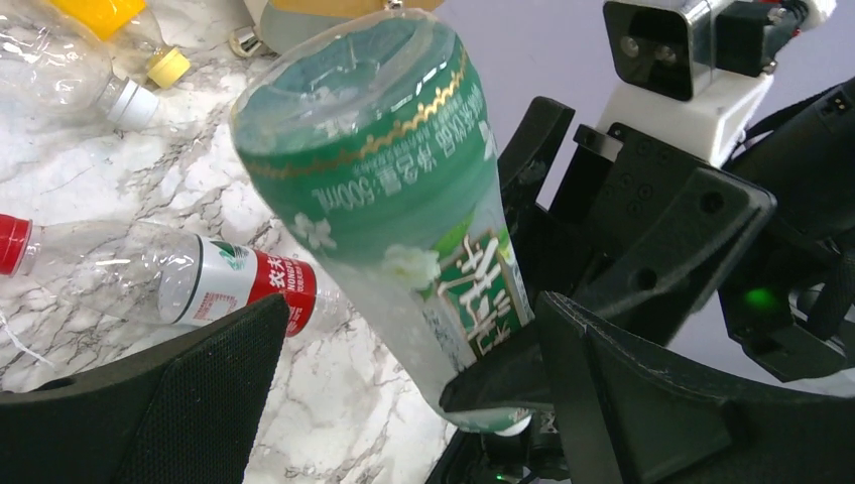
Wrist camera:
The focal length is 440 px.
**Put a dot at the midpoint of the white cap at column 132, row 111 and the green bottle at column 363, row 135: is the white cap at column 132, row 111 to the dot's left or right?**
left

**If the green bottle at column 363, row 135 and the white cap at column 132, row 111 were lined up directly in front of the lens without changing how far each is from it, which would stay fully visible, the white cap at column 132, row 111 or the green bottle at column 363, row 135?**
the green bottle

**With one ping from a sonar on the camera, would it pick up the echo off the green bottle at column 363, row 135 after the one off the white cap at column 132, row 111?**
no

